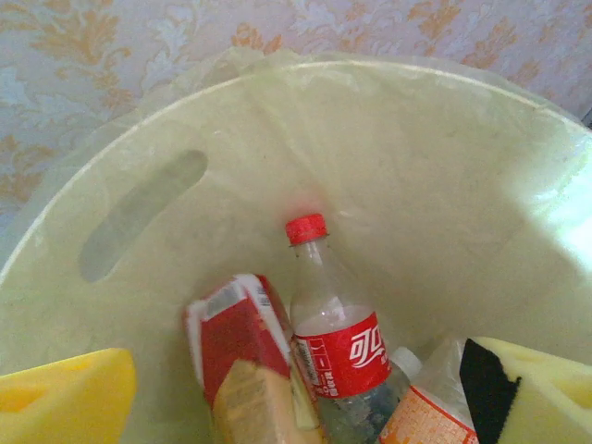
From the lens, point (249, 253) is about 28.2 cm away.
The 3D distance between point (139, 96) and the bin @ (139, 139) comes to 3.2 cm.
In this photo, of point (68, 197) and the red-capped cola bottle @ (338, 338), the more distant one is the red-capped cola bottle @ (338, 338).
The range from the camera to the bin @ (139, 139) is 16.6 cm.
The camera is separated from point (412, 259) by 27.5 cm.
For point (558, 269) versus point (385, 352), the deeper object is point (385, 352).
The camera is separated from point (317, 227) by 26.6 cm.
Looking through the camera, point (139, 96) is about 18.3 cm away.
